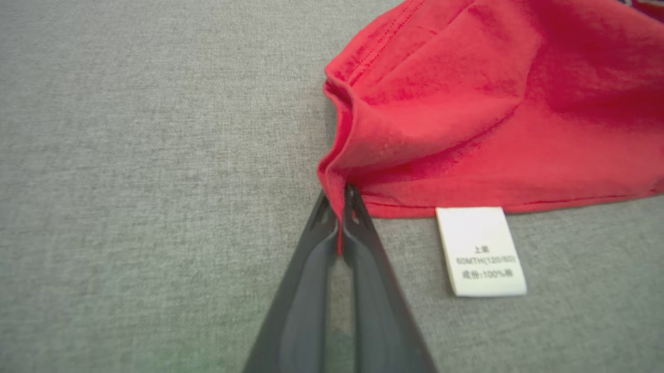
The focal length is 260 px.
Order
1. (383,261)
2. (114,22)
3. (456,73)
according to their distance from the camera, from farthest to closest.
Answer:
1. (114,22)
2. (456,73)
3. (383,261)

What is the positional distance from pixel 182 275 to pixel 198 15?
160 millimetres

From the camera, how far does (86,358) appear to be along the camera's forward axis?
67mm

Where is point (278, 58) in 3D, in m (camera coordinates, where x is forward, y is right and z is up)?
(0.139, -0.030, 0.066)

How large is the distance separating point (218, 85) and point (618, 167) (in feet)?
0.660

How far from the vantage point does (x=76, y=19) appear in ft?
0.487

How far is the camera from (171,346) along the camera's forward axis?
71mm

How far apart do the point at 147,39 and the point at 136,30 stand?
1.5 cm

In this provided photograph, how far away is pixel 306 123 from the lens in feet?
0.381

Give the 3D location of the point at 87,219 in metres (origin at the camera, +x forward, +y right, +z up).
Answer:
(0.085, -0.086, -0.015)

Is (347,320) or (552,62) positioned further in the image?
(552,62)

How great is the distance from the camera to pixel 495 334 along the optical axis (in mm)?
83

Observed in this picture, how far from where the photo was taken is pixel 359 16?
6.91 inches

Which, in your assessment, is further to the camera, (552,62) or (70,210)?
(552,62)

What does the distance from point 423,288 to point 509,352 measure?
0.111 ft

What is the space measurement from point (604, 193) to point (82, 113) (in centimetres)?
24.2

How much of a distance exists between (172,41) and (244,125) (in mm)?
80

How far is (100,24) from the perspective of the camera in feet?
0.480

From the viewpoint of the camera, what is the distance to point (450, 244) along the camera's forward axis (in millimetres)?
94

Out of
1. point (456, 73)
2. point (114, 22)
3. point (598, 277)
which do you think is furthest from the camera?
point (114, 22)

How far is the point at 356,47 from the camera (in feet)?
0.440

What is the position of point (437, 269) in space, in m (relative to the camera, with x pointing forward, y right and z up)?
(0.091, 0.038, -0.033)
